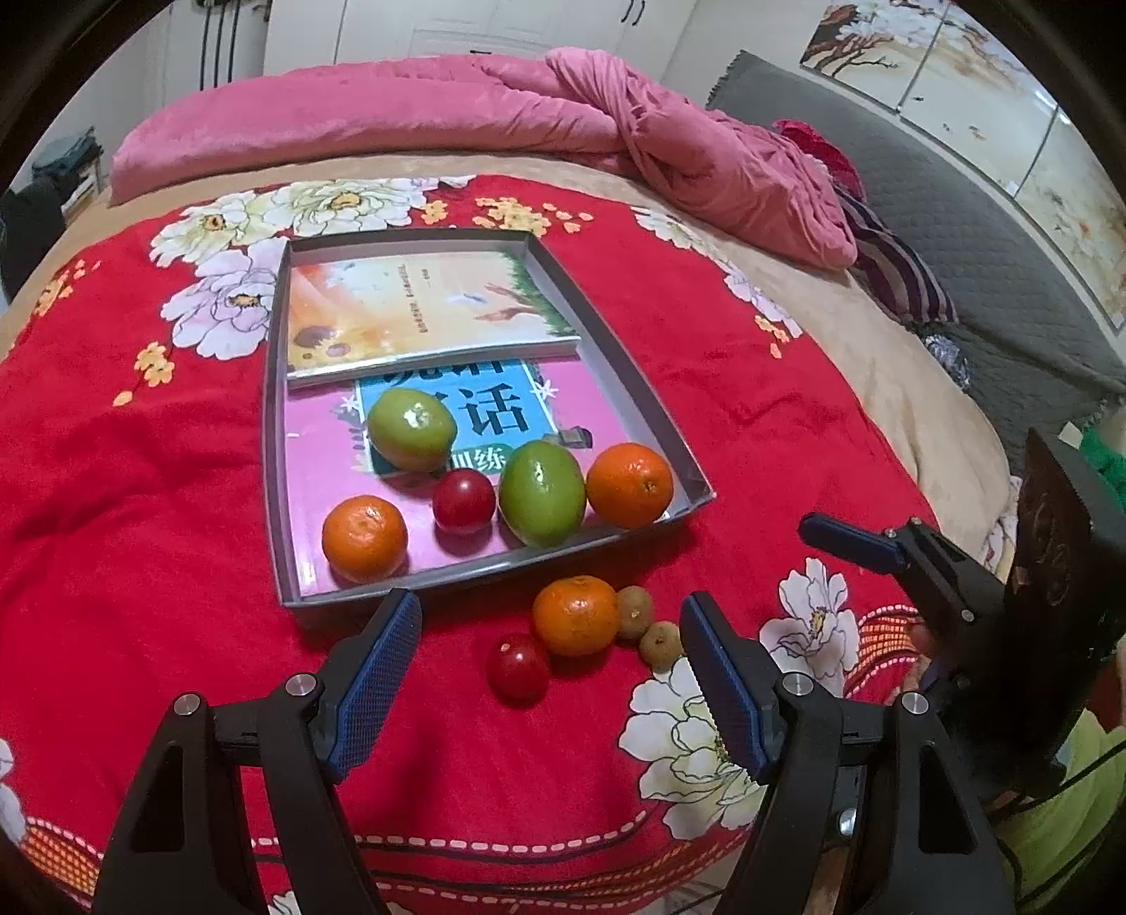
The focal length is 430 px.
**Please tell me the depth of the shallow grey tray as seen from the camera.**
0.190 m.

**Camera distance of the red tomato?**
0.195 m.

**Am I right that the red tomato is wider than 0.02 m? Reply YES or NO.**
YES.

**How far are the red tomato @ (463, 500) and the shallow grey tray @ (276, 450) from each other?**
0.104 m.

